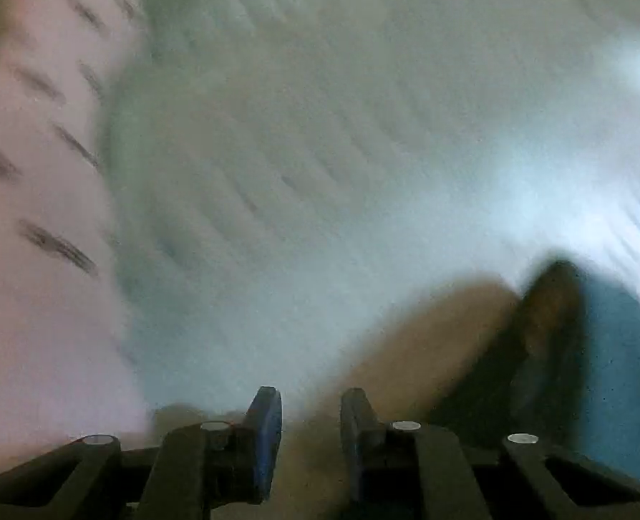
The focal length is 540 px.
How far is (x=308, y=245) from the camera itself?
234mm

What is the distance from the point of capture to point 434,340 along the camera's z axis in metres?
0.22

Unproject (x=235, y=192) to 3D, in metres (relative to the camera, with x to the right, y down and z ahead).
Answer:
(-0.037, -0.030, 0.240)

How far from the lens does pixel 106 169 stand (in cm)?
23.1

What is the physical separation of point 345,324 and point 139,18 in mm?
217

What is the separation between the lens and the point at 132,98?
25.9 centimetres

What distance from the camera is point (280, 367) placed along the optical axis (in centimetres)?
19.9

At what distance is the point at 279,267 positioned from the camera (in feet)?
0.74

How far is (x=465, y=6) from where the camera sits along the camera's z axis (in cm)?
41.2

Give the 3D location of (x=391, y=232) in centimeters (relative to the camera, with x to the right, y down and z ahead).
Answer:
(3.3, -1.3, 24.9)

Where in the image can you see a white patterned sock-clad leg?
(16,232)

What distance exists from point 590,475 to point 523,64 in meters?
0.37

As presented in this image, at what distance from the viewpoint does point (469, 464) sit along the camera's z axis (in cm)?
8.4

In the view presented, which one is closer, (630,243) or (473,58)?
(630,243)

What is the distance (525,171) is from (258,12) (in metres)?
0.19

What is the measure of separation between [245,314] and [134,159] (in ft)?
0.30

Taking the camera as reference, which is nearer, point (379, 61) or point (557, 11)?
point (379, 61)
